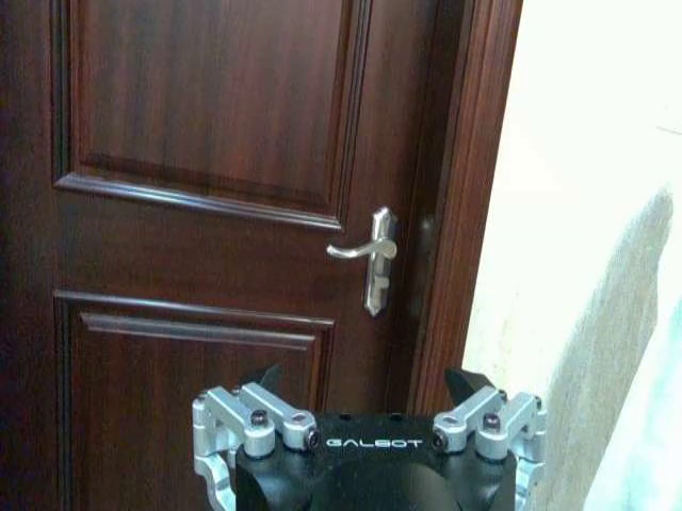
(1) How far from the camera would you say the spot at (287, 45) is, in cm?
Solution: 53 centimeters
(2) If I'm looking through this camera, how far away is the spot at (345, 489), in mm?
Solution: 108 millimeters
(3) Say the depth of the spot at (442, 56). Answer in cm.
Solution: 53 centimeters
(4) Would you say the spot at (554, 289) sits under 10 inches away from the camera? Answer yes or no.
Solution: no
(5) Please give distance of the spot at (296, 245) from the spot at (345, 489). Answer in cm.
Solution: 49 centimeters
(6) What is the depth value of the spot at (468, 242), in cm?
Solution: 51 centimeters
